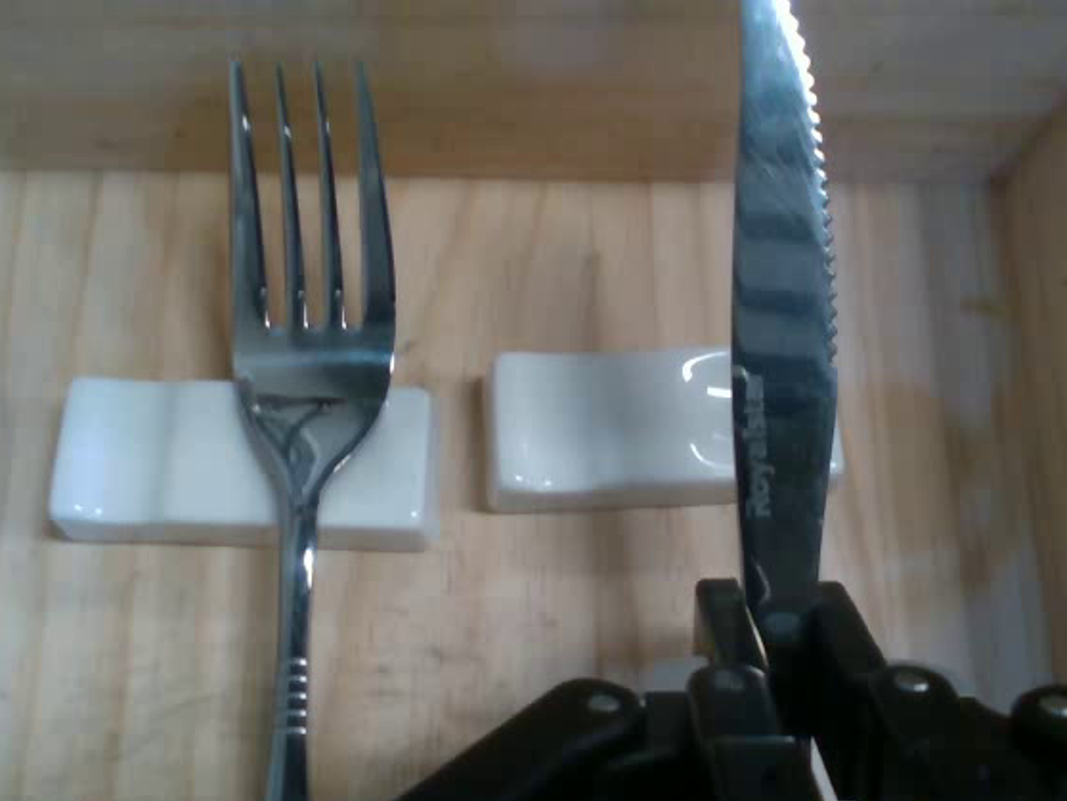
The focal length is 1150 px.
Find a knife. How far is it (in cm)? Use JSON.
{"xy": [784, 381], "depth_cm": 17.0}
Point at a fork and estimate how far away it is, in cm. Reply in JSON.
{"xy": [308, 383], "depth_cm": 23.6}
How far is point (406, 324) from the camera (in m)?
0.265
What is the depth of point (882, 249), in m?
0.277
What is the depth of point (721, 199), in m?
0.279
